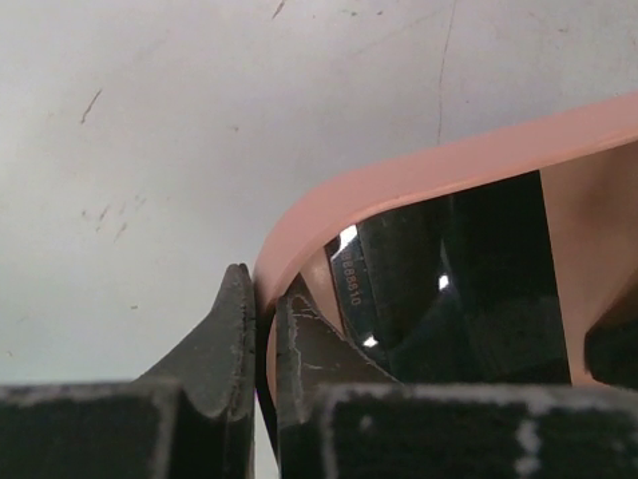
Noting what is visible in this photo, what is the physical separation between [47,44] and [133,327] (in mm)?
186

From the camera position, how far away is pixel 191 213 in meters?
0.306

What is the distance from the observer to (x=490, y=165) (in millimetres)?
134

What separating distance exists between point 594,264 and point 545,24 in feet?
0.934

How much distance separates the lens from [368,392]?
0.035 meters

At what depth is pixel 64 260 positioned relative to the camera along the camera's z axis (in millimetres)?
284

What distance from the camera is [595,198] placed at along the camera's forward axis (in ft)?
0.557

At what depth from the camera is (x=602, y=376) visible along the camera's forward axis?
0.184 m

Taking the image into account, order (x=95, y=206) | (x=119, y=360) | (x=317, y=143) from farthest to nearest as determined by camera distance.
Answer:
(x=317, y=143), (x=95, y=206), (x=119, y=360)

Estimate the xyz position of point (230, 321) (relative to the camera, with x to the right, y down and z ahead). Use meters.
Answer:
(-0.016, 0.015, 0.105)

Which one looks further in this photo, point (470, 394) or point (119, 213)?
point (119, 213)

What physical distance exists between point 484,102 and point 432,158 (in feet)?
0.800

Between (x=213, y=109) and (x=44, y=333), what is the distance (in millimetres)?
155

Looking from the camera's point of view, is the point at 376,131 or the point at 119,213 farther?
the point at 376,131

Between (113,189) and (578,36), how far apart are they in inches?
12.88

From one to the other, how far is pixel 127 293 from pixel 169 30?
0.173 meters

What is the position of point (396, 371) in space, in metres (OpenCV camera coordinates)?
(0.022, 0.038, 0.169)

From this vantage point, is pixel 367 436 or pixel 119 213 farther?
pixel 119 213

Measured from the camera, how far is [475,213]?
162mm

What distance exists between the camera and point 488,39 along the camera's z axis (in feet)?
1.277

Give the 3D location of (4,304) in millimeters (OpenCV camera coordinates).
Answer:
(-154, 32, 270)

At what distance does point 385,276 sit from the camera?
16.0 centimetres

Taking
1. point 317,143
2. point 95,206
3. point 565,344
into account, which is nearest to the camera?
point 565,344
